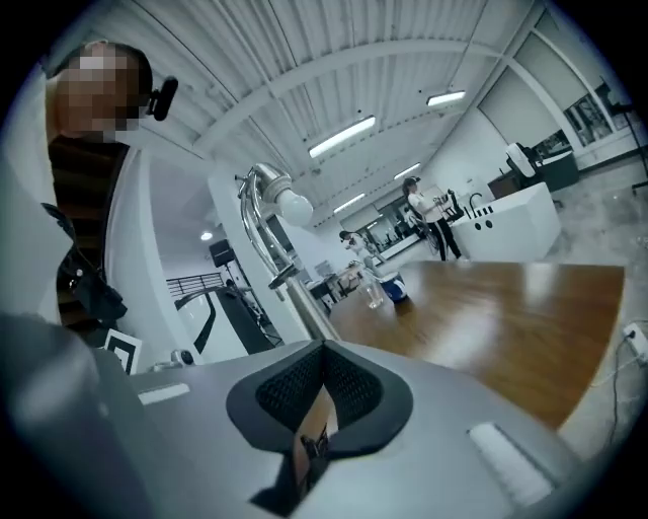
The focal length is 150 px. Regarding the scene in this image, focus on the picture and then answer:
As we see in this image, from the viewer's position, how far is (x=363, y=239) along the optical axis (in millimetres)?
3021

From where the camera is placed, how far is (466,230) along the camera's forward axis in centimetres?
153.0

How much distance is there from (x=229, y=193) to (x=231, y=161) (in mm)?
630

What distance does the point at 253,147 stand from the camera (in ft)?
5.150

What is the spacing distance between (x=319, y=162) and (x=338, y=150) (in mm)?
426

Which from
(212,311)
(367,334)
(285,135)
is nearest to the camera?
(367,334)

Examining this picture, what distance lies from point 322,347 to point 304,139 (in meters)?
2.579

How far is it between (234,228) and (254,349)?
3.734ft

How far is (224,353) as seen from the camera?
889mm

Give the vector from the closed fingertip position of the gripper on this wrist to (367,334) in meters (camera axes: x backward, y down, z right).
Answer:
(-0.307, 0.156, 0.130)

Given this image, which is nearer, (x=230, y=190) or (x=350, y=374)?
(x=350, y=374)

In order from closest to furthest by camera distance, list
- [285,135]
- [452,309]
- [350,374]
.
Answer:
[350,374], [452,309], [285,135]

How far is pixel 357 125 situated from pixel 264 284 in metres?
2.341

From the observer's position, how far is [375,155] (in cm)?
308.5

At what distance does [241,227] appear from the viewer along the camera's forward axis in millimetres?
1337

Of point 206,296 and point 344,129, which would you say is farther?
point 344,129

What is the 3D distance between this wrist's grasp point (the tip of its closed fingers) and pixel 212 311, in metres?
1.312

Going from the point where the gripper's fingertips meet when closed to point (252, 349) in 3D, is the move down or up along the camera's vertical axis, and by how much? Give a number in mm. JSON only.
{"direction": "down", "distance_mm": 696}

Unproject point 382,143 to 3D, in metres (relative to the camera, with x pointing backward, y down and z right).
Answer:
(-2.705, -2.586, 1.241)

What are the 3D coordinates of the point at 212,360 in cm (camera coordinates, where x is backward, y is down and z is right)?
(-77.6, 65.4, -75.4)

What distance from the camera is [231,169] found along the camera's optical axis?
5.369ft

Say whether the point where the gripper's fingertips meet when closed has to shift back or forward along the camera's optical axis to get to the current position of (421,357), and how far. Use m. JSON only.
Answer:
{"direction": "forward", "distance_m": 0.112}

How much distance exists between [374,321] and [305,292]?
387 millimetres

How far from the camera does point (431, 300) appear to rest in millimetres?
363

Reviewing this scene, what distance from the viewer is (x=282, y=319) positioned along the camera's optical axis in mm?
1291

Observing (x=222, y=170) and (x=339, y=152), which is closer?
(x=222, y=170)

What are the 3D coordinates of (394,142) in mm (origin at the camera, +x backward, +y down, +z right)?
(-2791, -2757, 1590)
